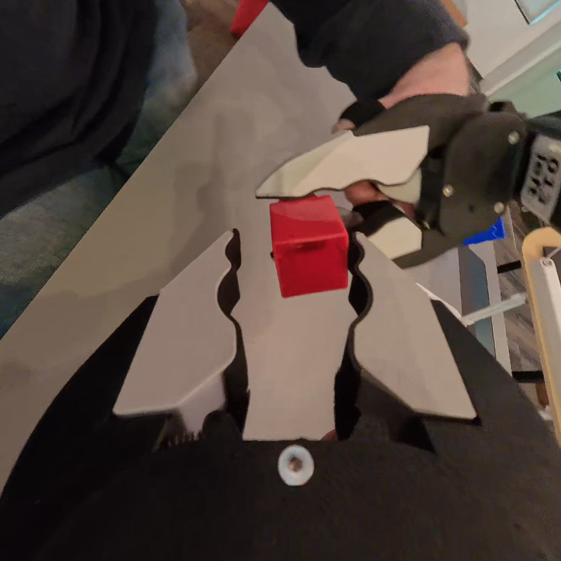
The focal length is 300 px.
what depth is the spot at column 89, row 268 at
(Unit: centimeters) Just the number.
24.0

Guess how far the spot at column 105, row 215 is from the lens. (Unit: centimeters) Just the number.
25.7

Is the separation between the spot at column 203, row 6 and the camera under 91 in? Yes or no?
Yes.

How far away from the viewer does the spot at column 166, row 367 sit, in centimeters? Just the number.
7.3

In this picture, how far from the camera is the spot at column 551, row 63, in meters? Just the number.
3.598

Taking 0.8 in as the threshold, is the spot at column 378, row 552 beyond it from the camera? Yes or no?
Yes.

